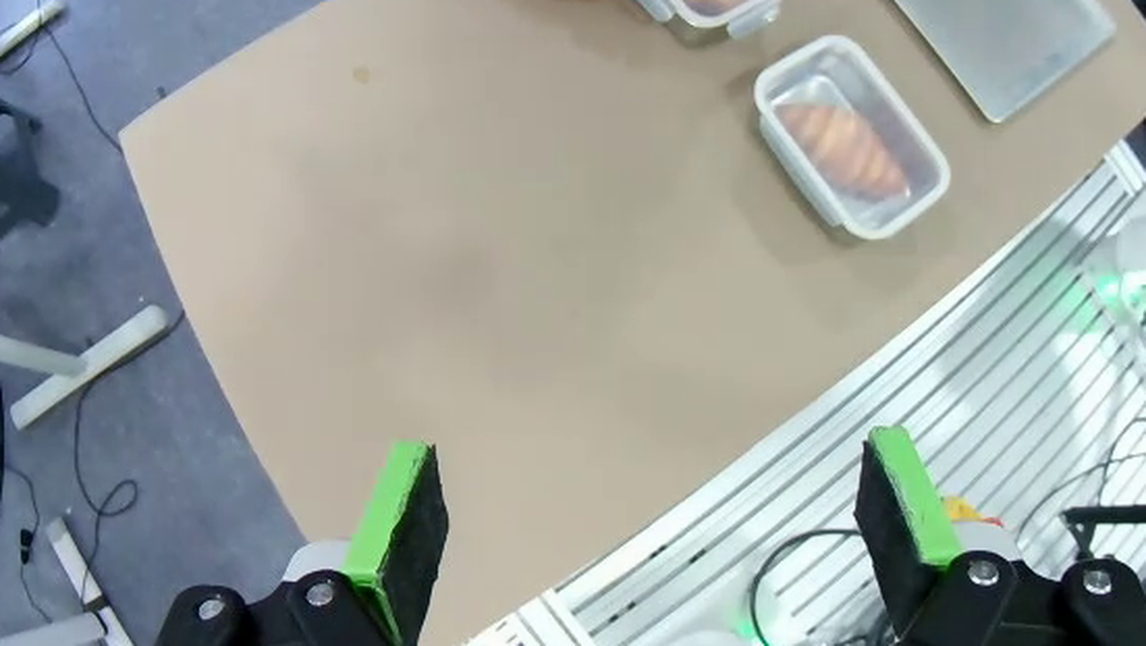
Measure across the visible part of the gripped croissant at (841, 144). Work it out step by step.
Real size ≈ 11.5 cm
Endpoints: (810, 103), (881, 196)
Size in the image = √((881 − 810)² + (196 − 103)²) = 117 px
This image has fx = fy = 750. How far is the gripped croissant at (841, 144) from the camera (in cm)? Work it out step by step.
Depth = focal length × real size ÷ size in the image = 750 × 11.5 ÷ 117 = 73.7 cm
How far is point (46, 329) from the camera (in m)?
1.353
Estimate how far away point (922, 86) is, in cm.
77.9
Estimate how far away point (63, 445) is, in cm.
129.5
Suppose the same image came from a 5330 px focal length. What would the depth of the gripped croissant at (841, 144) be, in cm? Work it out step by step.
Depth = focal length × real size ÷ size in the image = 5330 × 11.5 ÷ 117 = 523.9 cm
